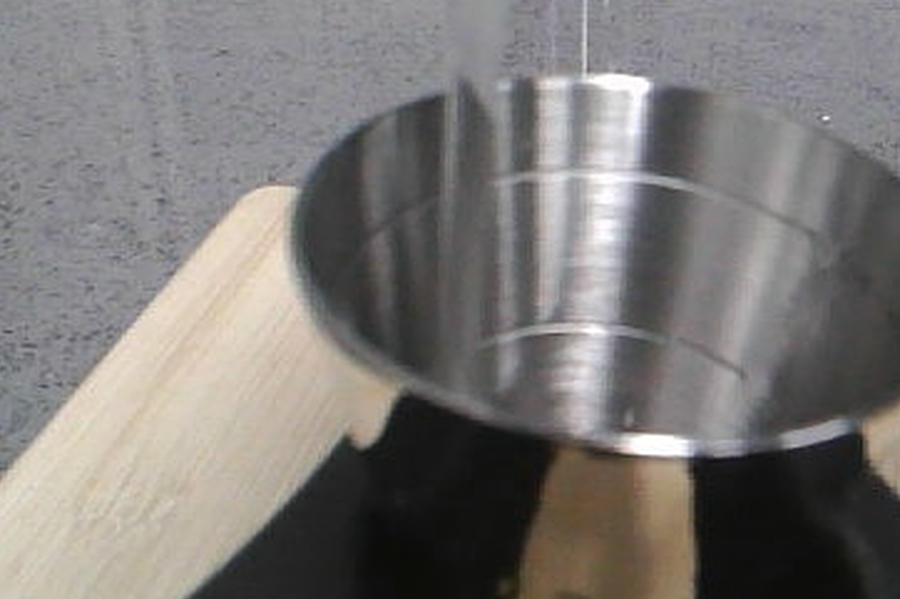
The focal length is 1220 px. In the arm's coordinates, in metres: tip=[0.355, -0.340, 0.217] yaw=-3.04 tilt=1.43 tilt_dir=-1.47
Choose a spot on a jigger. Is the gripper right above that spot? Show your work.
Jigger: pixel (719, 287)
Going straight down, the gripper lands at: (591, 480)
Error right in the image ≈ 0.011 m
Error up in the image ≈ -0.001 m
Image right, in the arm's axes = (cos(yaw), sin(yaw)) = (cos(-3.04), sin(-3.04)) = (-0.995, -0.101)
Image up, in the arm's axes = (-sin(yaw), cos(yaw)) = (0.101, -0.995)
Move = error right × image right + error up × image up = 0.011 × (-0.995, -0.101) + (-0.001) × (0.101, -0.995) = (-0.011, 0.000) m
Target = tip + move = (0.355, -0.340) + (-0.011, 0.000) = (0.344, -0.340) m
Length of the move = √((-0.011)² + 0.000²) = 0.011 m
Lined up (within 0.02 m)? 0.011 < 0.02, so yes
